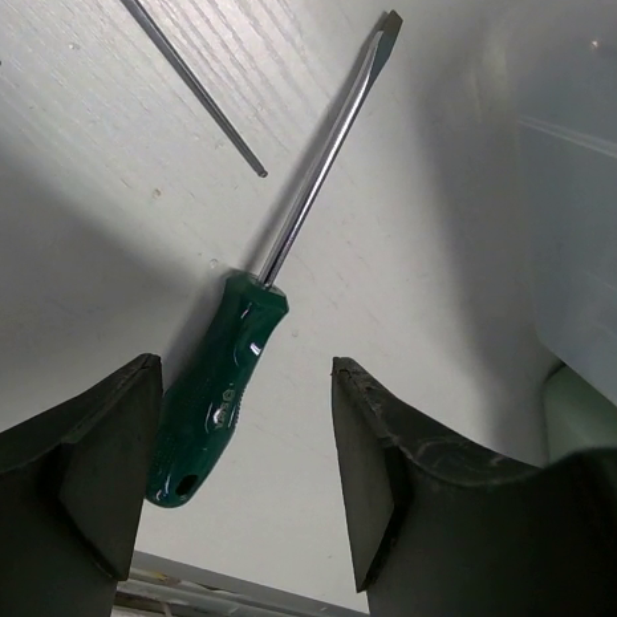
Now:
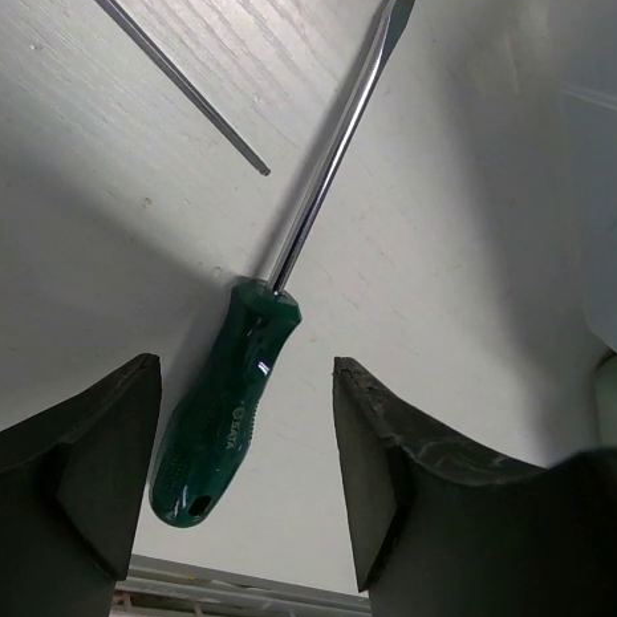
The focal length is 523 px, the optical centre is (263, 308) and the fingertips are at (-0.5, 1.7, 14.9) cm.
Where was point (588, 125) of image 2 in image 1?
[541, 152]
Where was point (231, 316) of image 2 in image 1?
[224, 305]
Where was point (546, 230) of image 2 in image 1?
[502, 246]
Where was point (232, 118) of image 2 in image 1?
[238, 123]
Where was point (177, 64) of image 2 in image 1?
[194, 71]
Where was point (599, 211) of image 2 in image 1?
[549, 231]
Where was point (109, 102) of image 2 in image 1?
[132, 101]
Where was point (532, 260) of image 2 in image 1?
[490, 274]
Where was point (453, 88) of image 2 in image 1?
[426, 113]
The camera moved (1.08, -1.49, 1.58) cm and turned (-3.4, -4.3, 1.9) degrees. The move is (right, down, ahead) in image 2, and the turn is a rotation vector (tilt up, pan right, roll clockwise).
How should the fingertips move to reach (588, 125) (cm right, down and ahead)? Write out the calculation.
In image 1: (541, 152)
Lens distortion: small
With the camera's turn undone = (541, 152) rotated by (3.4, 4.3, -1.9) degrees = (594, 99)
Parallax in y = 99 − 125 = -26 px
Pixels from centre = 99 − 308 = -209 px
Depth = (focal length × move down − pixels from centre × move ahead) ÷ parallax = (523 × (-1.49) − (-209) × 1.58) ÷ (-26) = (-779.27 − (-330.22)) ÷ (-26) = -449.05 ÷ (-26) = 17.3 cm
Right of the camera ≈ 10.9 cm
Down from the camera ≈ -6.2 cm
Offset = (right, down, depth) − fingertips = (10.9, -6.2, 17.3) − (-0.5, 1.7, 14.9) = (11.4, -7.9, 2.4) cm
Between the fingers? no
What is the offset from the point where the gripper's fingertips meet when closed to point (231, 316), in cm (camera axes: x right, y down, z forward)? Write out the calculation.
In image 1: (224, 305)
Lens distortion: small
With the camera's turn undone = (224, 305) rotated by (3.4, 4.3, -1.9) degrees = (263, 275)
Parallax in y = 275 − 316 = -41 px
Pixels from centre = 275 − 308 = -33 px
Depth = (focal length × move down − pixels from centre × move ahead) ÷ parallax = (523 × (-1.49) − (-33) × 1.58) ÷ (-41) = (-779.27 − (-52.14)) ÷ (-41) = -727.13 ÷ (-41) = 17.7 cm
Right of the camera = (x − centre x) × depth ÷ focal length = (231 − 263) × 17.7 ÷ 523 = -1.1 cm
Down from the camera = (y − centre y) × depth ÷ focal length = (316 − 308) × 17.7 ÷ 523 = 0.3 cm
Offset = (right, down, depth) − fingertips = (-1.1, 0.3, 17.7) − (-0.5, 1.7, 14.9) = (-0.6, -1.4, 2.8) cm
Between the fingers? no
